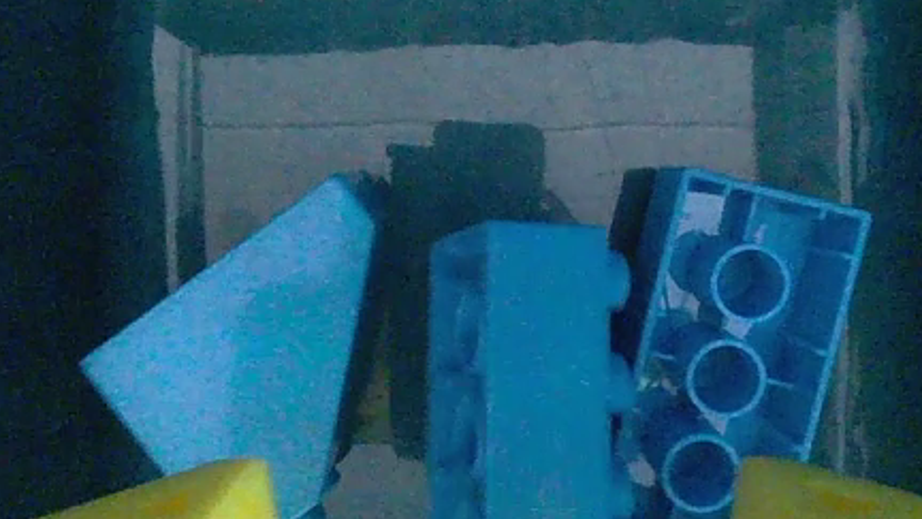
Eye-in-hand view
1. Relative position in the image: is the small blue brick at (730, 325) right or left of the light blue plastic brick at (233, 368)?
Right
2. If the gripper moves 2 cm straight forward, do its fingertips overshoot the position level with the small blue brick at (730, 325)? Answer yes or no.
No
